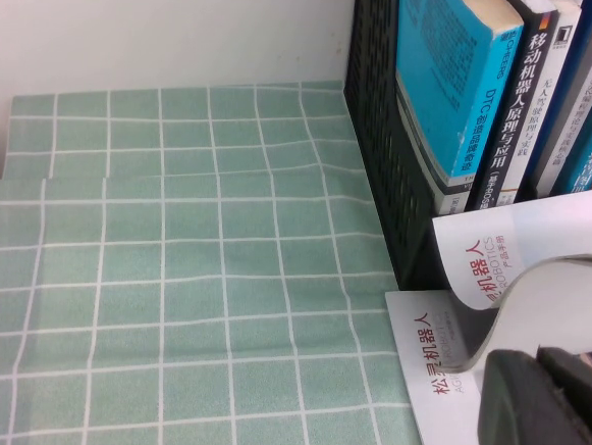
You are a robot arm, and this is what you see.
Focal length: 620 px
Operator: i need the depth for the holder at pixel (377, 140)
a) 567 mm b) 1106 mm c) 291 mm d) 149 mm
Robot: a
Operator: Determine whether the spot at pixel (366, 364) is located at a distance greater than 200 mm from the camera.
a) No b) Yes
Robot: b
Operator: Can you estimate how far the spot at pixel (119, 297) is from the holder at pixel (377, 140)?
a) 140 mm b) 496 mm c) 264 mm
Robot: c
